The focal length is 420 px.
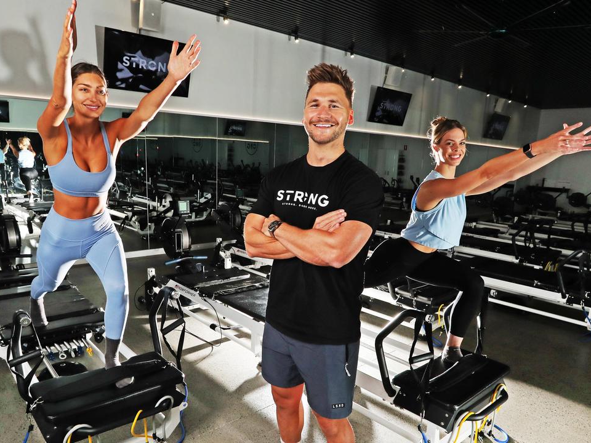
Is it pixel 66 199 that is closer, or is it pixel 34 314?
pixel 66 199

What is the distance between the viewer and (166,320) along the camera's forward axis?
13.4ft

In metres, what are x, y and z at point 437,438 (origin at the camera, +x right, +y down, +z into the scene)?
(0.71, 1.09, 2.07)

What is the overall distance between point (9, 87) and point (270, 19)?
3557 mm

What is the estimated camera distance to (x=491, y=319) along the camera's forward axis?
14.4ft

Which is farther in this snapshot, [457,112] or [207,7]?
[457,112]

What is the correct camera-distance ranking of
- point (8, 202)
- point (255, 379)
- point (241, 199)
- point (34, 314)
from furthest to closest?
1. point (241, 199)
2. point (8, 202)
3. point (255, 379)
4. point (34, 314)

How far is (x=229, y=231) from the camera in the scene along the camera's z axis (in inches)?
206

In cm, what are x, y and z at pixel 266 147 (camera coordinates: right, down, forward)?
(-51, -130, 735)

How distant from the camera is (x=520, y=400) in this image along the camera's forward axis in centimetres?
283

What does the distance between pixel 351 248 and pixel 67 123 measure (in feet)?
4.91

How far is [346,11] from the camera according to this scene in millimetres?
5727

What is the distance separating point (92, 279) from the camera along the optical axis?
16.8 feet

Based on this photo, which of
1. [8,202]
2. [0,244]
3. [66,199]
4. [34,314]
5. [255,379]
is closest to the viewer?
[66,199]

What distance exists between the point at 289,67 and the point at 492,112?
671cm

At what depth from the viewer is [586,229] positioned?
23.9 feet

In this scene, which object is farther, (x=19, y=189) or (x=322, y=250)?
(x=19, y=189)

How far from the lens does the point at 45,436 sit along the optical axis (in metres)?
1.76

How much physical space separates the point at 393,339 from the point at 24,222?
4.98m

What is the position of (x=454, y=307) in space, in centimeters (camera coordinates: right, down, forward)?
(94, 51, 245)

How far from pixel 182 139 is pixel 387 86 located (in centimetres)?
440

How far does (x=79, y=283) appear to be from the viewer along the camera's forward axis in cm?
495

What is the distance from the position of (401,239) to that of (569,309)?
11.3ft
